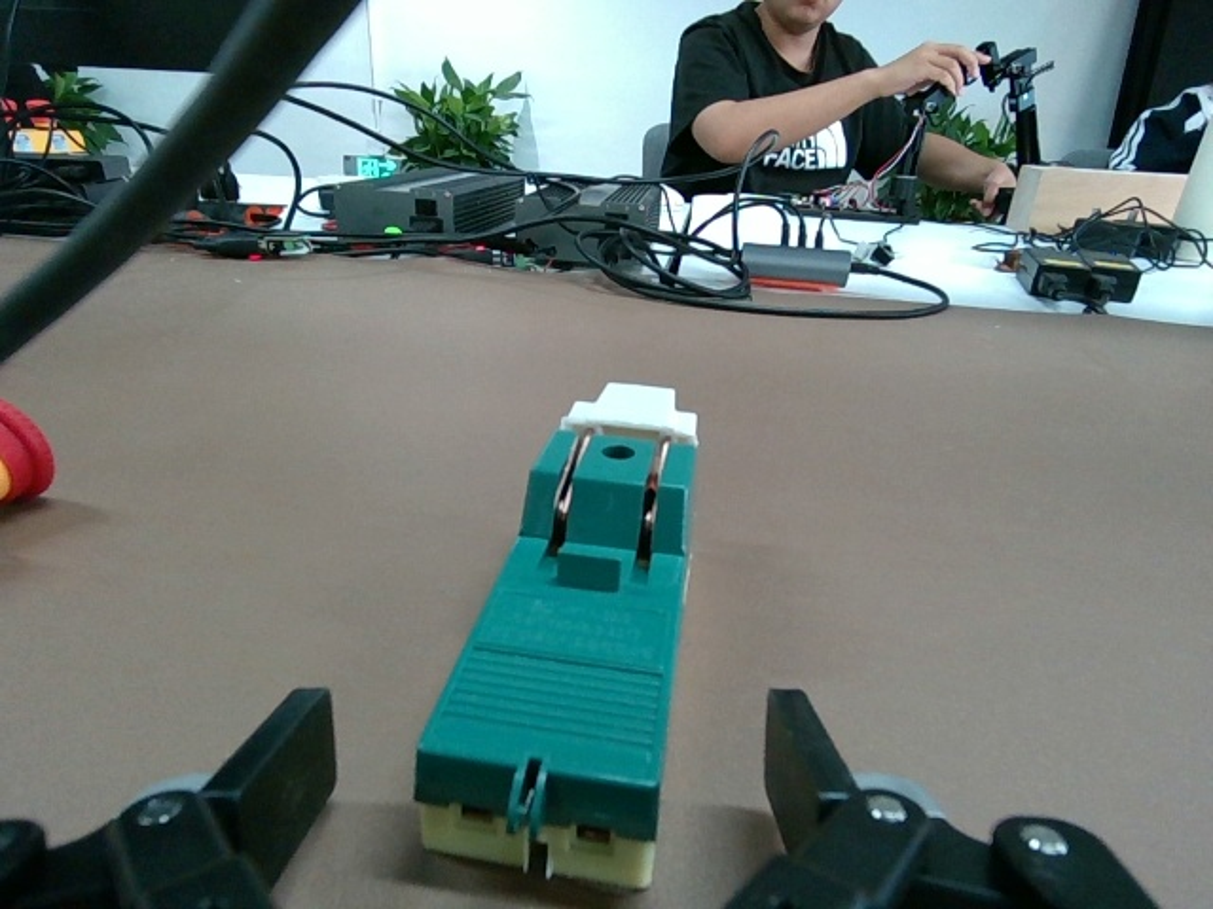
- breadth of the switch at (569, 642) (inches): 1.7
- the switch at (569, 642) distance to camera (inches): 6.0
